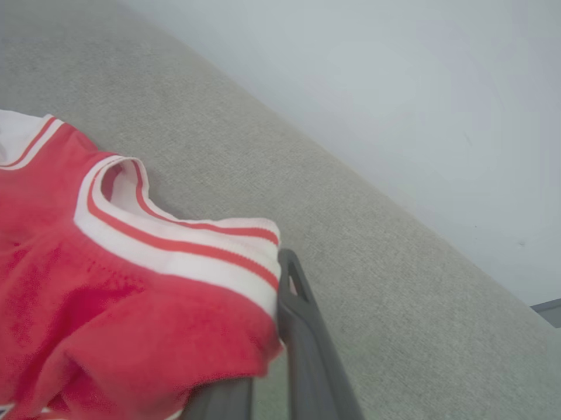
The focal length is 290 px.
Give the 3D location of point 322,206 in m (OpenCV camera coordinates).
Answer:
(0.038, -0.003, 0.266)

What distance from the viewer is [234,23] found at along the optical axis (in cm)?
40.6

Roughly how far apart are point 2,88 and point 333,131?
1.268ft

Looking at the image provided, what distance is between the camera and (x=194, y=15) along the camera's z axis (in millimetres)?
425

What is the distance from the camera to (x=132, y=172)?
0.18 metres

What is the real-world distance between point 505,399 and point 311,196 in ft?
0.74

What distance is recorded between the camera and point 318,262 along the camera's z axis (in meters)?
0.23

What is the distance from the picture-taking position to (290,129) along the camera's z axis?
12.46 inches

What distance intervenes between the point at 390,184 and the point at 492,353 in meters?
0.27

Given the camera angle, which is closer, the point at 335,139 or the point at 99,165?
the point at 99,165

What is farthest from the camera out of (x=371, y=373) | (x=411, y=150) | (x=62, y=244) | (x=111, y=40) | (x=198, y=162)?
(x=411, y=150)

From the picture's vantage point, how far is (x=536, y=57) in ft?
0.89

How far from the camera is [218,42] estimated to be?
438 mm

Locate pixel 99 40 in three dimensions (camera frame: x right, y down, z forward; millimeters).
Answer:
(-196, -185, 294)

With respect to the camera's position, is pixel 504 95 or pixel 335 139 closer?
pixel 504 95

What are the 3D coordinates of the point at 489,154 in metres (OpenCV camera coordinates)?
(0.252, -0.067, 0.352)

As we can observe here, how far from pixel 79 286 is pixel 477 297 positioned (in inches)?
12.48

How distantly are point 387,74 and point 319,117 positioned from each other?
0.377ft

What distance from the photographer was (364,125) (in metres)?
0.41

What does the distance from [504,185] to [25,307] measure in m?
0.47

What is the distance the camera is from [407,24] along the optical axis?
306mm

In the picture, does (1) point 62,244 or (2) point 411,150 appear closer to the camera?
(1) point 62,244

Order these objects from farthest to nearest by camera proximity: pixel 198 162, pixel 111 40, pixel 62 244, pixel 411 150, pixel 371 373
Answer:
pixel 411 150, pixel 111 40, pixel 198 162, pixel 371 373, pixel 62 244
